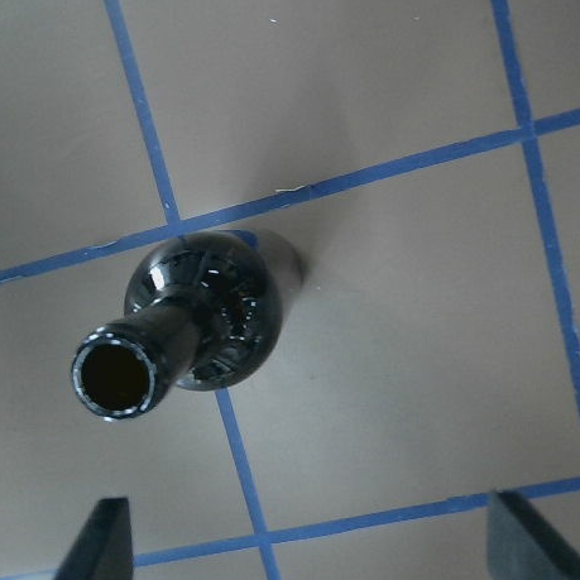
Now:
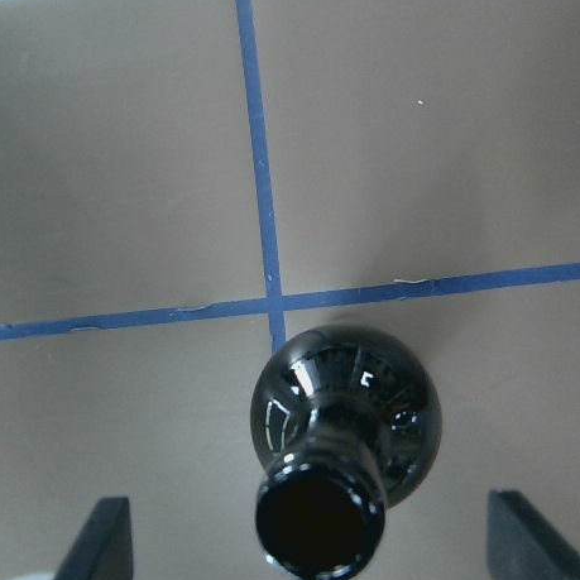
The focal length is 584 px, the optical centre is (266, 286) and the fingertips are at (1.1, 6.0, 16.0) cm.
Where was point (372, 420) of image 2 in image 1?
[209, 306]
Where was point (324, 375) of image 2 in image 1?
[174, 275]
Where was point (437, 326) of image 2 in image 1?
[320, 226]
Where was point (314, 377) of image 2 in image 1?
[166, 277]
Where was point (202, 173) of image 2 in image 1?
[88, 119]
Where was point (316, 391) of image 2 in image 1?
[164, 287]
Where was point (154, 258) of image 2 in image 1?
[61, 204]
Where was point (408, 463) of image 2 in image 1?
[255, 335]
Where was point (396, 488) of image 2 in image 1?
[250, 355]
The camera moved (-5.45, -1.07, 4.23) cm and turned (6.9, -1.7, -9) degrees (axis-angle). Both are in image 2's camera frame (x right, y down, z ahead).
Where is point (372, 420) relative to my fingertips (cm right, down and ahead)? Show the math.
Match in image 1: (209, 306)
Lens distortion: small
With the camera's turn undone = (209, 306) rotated by (-6.9, 1.7, 9) degrees = (218, 369)
Shift in x = 218 - 372 = -154 px
Pixels from centre = 218 - 266 = -48 px
Depth = (focal length * move right - pixels from centre * move ahead) / shift = (584 * (-5.45) - (-48) * 4.23) / (-154) = (-3182.8 - (-203.04)) / (-154) = -2979.76 / (-154) = 19.3 cm
Right of the camera = (x - centre x) * depth / focal length = (372 - 266) * 19.3 / 584 = 3.5 cm
Down from the camera = (y - centre y) * depth / focal length = (420 - 286) * 19.3 / 584 = 4.4 cm
Offset = (right, down, depth) - fingertips = (3.5, 4.4, 19.3) - (1.1, 6.0, 16.0) = (2.4, -1.6, 3.3) cm
Between the fingers? no
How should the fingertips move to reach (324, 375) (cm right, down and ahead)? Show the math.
Match in image 1: (174, 275)
Lens distortion: small
With the camera's turn undone = (174, 275) rotated by (-6.9, 1.7, 9) degrees = (189, 332)
Shift in x = 189 - 324 = -135 px
Pixels from centre = 189 - 266 = -77 px
Depth = (focal length * move right - pixels from centre * move ahead) / shift = (584 * (-5.45) - (-77) * 4.23) / (-135) = (-3182.8 - (-325.71)) / (-135) = -2857.09 / (-135) = 21.2 cm
Right of the camera = (x - centre x) * depth / focal length = (324 - 266) * 21.2 / 584 = 2.1 cm
Down from the camera = (y - centre y) * depth / focal length = (375 - 286) * 21.2 / 584 = 3.2 cm
Offset = (right, down, depth) - fingertips = (2.1, 3.2, 21.2) - (1.1, 6.0, 16.0) = (1.0, -2.8, 5.2) cm
Between the fingers? no
